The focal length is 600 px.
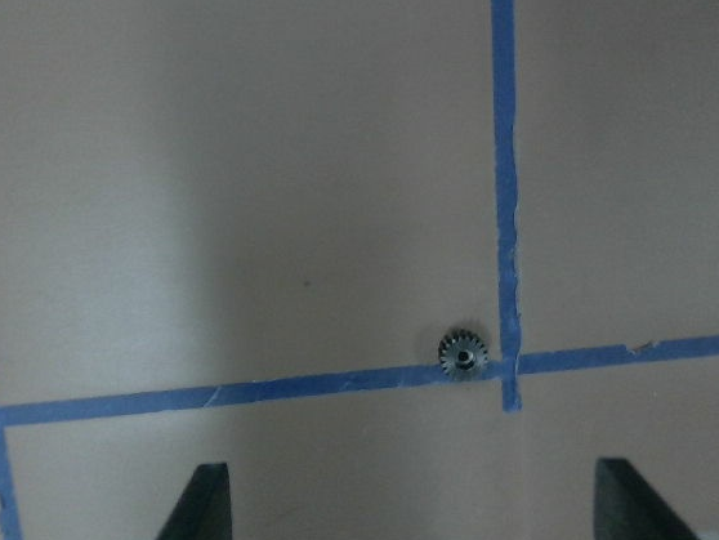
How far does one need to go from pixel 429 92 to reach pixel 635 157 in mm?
98

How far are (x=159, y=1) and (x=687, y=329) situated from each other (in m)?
0.280

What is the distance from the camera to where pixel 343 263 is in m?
0.272

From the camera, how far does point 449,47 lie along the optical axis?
25.7cm

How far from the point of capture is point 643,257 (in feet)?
0.906

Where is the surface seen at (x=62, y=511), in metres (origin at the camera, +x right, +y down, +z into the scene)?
(-0.142, 0.115, 0.287)

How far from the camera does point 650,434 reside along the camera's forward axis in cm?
29.2

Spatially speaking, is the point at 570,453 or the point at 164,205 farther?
the point at 570,453

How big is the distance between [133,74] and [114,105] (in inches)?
0.62

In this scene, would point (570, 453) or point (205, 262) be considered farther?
point (570, 453)

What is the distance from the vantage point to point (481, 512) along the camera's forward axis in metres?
0.296

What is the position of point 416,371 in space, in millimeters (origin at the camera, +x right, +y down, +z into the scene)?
(27, 48, 282)

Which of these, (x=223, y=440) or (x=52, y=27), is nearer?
(x=52, y=27)

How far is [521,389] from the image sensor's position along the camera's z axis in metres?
0.285

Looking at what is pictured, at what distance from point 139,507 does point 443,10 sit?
26.8 centimetres

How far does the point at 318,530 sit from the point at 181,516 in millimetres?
191

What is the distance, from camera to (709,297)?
0.921 ft

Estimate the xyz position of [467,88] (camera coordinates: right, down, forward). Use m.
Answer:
(0.047, -0.080, 0.260)

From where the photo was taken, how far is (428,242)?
0.890ft

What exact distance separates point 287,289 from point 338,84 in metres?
0.094

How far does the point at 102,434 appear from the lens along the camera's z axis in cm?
28.1
